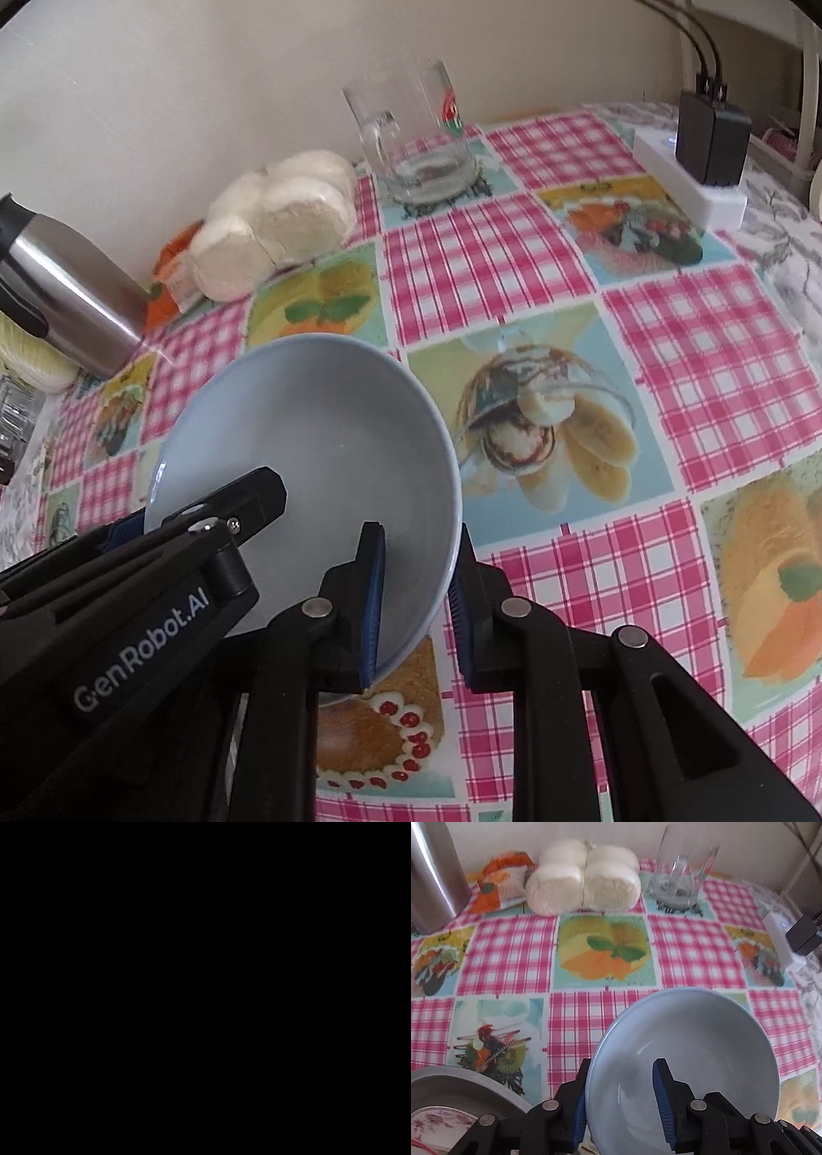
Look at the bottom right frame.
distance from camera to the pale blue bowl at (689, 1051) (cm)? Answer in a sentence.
The camera is separated from the pale blue bowl at (689, 1051) by 13.6 centimetres.
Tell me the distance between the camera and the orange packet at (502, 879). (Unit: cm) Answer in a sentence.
The camera is separated from the orange packet at (502, 879) by 25.6 centimetres.
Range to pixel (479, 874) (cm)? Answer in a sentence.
Pixel (479, 874) appears at a camera distance of 34.1 centimetres.
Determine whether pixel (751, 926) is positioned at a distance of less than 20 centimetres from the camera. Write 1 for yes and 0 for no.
0
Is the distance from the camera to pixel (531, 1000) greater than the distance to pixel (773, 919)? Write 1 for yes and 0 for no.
0
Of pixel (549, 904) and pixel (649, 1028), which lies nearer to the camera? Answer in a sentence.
Between pixel (549, 904) and pixel (649, 1028), the one more in the foreground is pixel (649, 1028).
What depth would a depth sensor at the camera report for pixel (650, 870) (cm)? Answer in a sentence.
In camera coordinates, pixel (650, 870) has a depth of 36.5 centimetres.
